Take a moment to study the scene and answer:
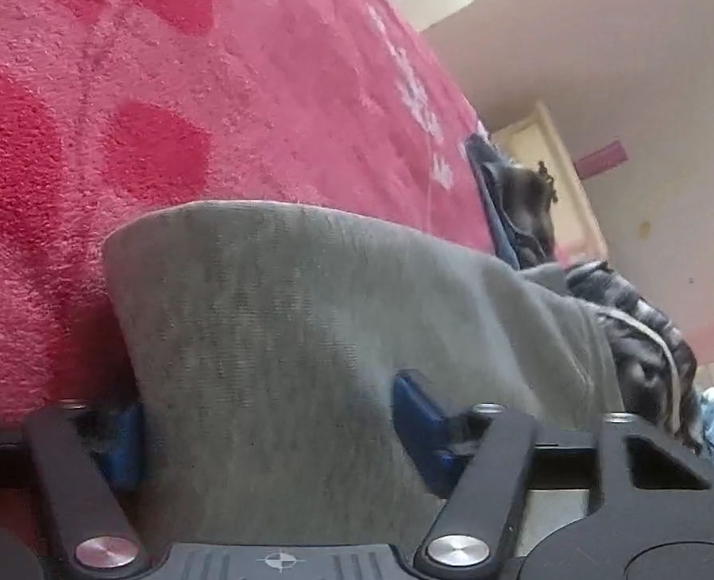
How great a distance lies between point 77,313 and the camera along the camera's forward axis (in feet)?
0.415

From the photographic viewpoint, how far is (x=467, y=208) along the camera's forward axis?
486mm

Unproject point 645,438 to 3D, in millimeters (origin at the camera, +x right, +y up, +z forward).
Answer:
(48, -25, 88)

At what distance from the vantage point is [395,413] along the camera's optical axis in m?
0.140

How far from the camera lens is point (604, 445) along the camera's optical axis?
0.088 metres

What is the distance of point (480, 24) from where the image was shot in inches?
62.17

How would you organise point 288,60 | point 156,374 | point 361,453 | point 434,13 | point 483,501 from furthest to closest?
1. point 434,13
2. point 288,60
3. point 361,453
4. point 156,374
5. point 483,501

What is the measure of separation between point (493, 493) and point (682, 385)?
1.952ft

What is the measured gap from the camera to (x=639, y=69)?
5.360ft

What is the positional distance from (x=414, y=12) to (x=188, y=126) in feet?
5.534

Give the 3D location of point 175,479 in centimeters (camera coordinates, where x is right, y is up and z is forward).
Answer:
(-3.7, -4.1, 11.7)

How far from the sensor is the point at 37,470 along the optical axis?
3.02 inches

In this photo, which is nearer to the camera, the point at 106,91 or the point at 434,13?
the point at 106,91

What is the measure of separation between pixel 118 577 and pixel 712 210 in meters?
2.003

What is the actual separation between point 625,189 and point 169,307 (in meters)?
1.944

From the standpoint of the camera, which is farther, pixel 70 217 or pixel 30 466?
pixel 70 217

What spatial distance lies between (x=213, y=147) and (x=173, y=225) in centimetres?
8.0

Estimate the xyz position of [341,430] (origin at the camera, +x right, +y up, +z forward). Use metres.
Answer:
(-0.003, -0.033, 0.138)

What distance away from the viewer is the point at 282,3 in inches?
11.68

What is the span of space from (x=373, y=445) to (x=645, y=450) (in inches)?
2.83

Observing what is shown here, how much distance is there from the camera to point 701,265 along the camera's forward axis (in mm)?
1623

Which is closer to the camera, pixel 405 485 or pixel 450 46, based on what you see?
pixel 405 485

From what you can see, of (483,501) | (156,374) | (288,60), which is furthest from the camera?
(288,60)
